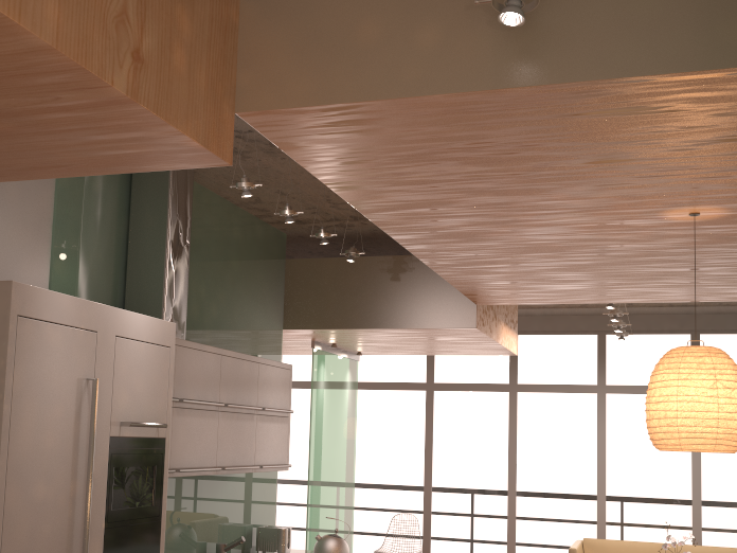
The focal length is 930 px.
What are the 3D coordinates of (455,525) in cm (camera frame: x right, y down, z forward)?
(105, 300, 1113)

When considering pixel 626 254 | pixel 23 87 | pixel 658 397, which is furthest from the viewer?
pixel 626 254

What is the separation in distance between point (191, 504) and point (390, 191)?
2951 mm

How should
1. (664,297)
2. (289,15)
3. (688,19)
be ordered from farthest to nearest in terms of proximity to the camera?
1. (664,297)
2. (289,15)
3. (688,19)

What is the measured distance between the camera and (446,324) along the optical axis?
279 inches

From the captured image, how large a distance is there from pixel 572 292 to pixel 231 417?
8.00ft

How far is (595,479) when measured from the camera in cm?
1077

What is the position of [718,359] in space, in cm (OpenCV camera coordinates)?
(144, 35, 391)

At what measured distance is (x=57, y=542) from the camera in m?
3.42

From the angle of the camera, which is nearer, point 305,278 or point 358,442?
point 305,278

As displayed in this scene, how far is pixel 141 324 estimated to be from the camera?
13.3 feet

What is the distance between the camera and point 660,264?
530 centimetres

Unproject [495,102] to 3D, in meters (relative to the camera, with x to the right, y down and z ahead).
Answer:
(0.38, -0.52, 2.89)

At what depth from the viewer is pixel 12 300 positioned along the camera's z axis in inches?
127

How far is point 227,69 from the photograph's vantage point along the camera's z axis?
2.98 metres

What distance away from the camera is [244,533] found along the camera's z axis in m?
6.64

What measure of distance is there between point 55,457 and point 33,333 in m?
0.48

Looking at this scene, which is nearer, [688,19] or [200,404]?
[688,19]

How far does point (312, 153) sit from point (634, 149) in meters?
1.13

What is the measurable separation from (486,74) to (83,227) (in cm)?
279

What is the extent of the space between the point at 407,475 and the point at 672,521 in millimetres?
3097

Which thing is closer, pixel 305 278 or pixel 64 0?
pixel 64 0

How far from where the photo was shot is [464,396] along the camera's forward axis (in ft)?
37.4
